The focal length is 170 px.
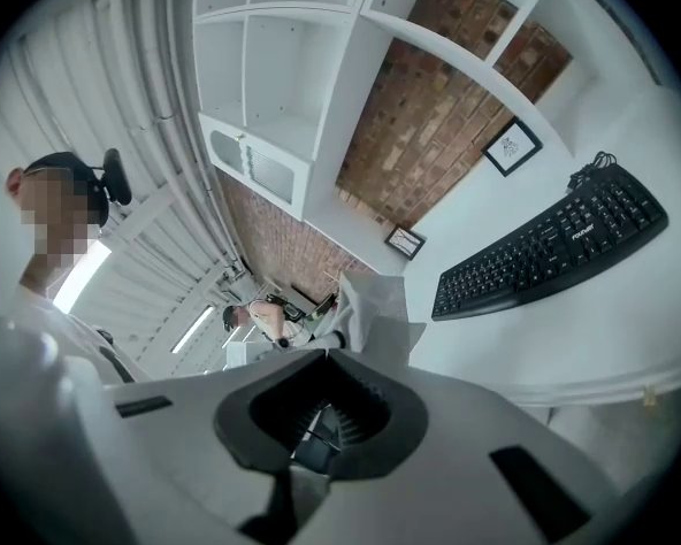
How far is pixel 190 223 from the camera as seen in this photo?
5.853ft

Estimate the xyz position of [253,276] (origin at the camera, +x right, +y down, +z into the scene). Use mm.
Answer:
(-2033, 102, 3809)

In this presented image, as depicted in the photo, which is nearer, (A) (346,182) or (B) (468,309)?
(B) (468,309)

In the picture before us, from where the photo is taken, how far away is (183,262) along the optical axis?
203.5 centimetres

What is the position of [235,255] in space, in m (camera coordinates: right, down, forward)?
(-1.725, -0.269, 2.573)

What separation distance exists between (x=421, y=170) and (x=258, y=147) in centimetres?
63.3

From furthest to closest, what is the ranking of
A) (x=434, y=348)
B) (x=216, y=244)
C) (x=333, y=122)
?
(x=216, y=244)
(x=333, y=122)
(x=434, y=348)

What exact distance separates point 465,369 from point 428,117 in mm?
727

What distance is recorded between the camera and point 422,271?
23.50 inches

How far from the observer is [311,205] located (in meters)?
0.706

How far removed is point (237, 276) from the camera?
309.6cm

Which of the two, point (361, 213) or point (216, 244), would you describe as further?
point (216, 244)

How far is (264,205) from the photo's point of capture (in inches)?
54.83

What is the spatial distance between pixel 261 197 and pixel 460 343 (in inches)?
61.40

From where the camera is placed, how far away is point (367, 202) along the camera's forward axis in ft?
2.883

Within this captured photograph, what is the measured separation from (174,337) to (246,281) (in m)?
1.918

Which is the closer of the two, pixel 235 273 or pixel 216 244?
pixel 216 244

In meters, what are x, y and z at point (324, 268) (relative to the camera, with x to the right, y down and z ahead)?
(-0.153, -0.040, 1.706)

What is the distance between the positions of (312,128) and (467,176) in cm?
60.4

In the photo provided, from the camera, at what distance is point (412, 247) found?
0.765 m

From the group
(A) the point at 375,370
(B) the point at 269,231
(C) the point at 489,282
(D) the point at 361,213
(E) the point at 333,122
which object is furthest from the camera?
(B) the point at 269,231

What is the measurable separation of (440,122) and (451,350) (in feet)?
2.248

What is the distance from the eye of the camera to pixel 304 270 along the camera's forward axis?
2047mm
